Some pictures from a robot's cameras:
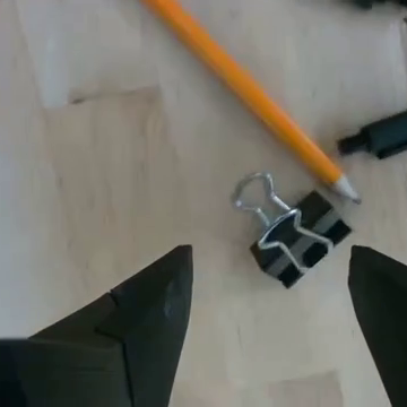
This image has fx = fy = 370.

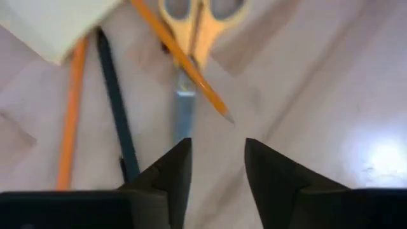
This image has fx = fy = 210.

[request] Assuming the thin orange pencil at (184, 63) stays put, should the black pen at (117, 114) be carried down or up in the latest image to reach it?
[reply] up
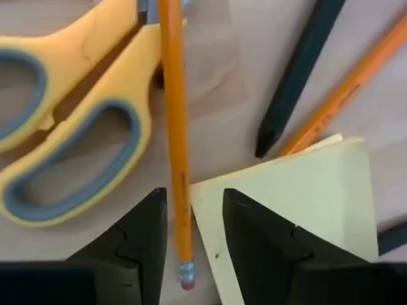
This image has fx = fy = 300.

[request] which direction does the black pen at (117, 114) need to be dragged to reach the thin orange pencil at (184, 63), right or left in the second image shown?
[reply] right
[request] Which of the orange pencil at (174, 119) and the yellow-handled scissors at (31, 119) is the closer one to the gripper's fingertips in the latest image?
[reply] orange pencil
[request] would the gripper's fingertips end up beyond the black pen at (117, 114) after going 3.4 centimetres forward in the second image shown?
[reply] No
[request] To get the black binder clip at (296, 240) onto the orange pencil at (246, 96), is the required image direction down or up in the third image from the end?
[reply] up
